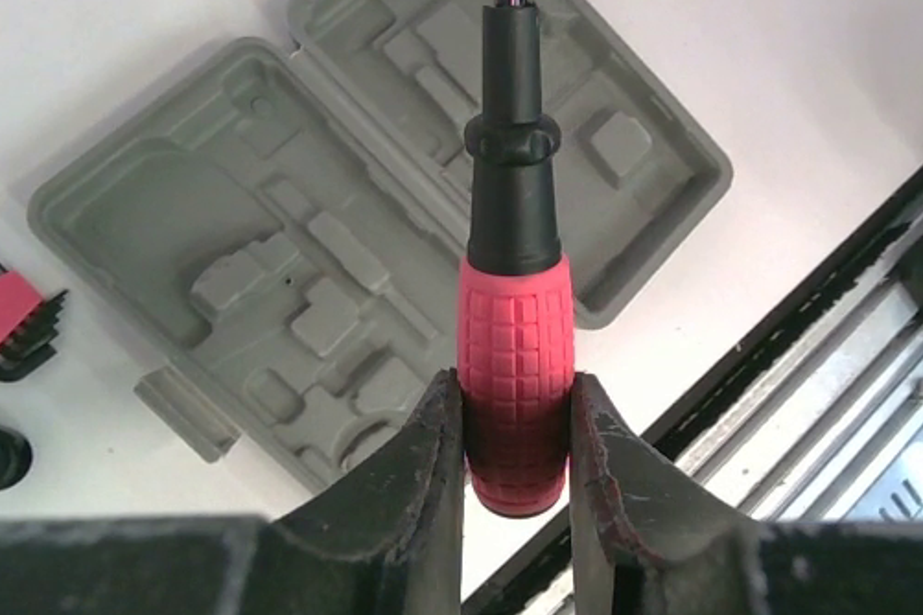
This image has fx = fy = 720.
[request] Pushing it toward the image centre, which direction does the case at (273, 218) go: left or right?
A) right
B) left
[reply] A
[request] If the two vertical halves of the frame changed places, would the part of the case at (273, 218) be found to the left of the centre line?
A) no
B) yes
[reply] A
